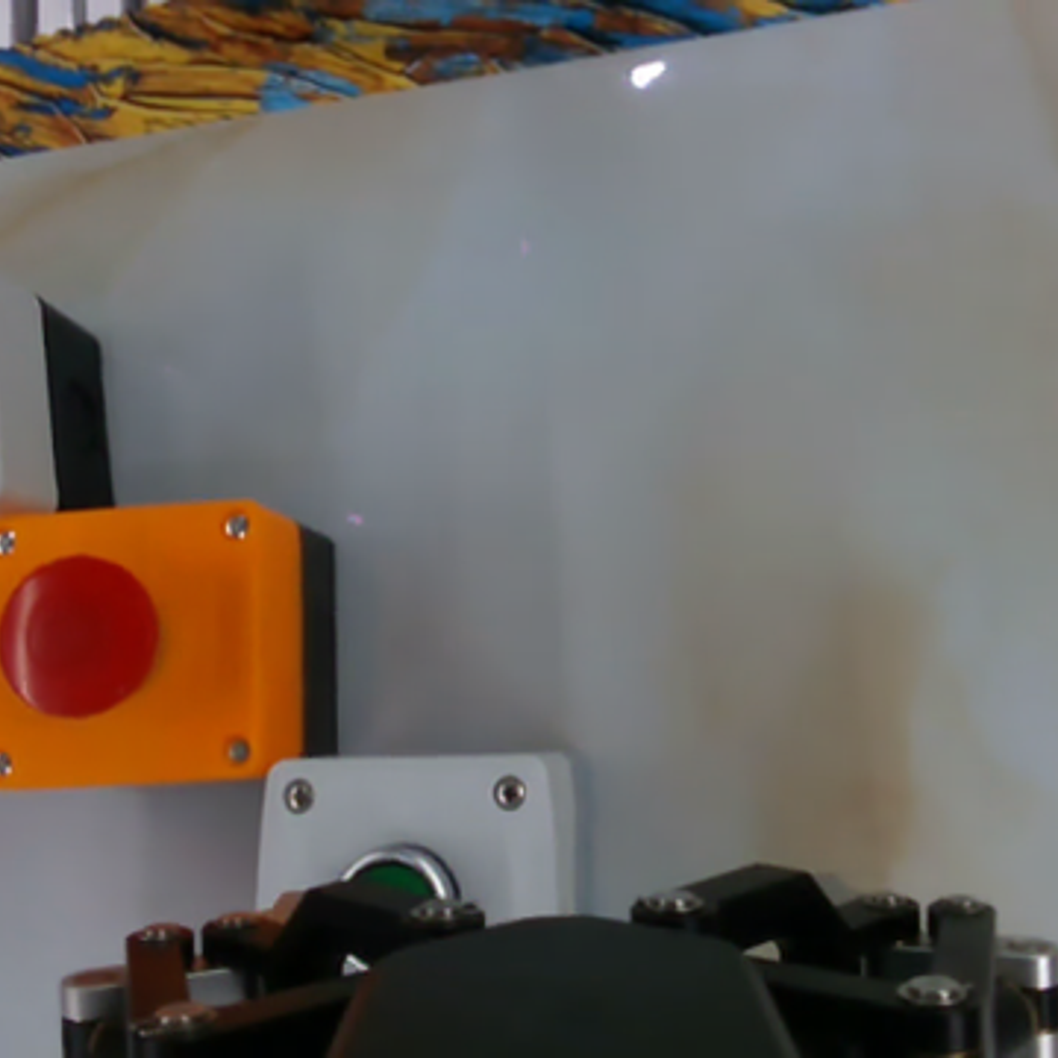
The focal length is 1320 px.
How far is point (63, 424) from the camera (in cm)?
39.8
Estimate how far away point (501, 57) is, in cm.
42.6
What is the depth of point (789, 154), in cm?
40.7
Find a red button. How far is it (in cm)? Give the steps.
Pixel: (80, 615)
Opposite edges: (77, 556), (77, 715)
Size in pixels = 715 - 556 = 159 px
True size ≈ 3.9 cm
Depth = focal length · true size / size in pixels = 1320 · 3.9 / 159 = 32.4 cm
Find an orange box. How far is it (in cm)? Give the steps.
Pixel: (154, 630)
Opposite edges: (146, 510), (158, 783)
Size in pixels = √((158 - 146)² + (783 - 510)²) = 273 px
True size ≈ 7.1 cm
Depth = focal length · true size / size in pixels = 1320 · 7.1 / 273 = 34.3 cm
